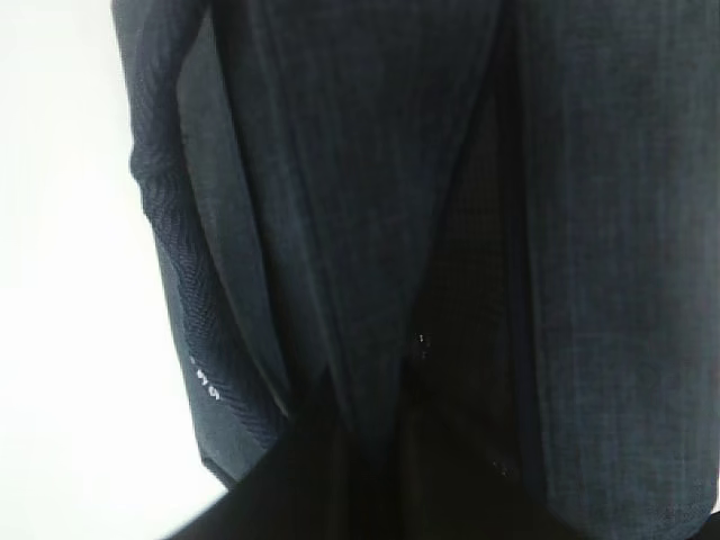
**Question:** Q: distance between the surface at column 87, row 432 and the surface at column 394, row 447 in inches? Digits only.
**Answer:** 9.2

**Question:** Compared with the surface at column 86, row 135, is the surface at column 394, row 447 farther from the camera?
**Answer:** no

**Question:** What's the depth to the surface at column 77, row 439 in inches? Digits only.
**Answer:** 10.5

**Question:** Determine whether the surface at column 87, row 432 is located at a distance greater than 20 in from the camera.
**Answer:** no

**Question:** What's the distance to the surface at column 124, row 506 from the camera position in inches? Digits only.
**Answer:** 10.6

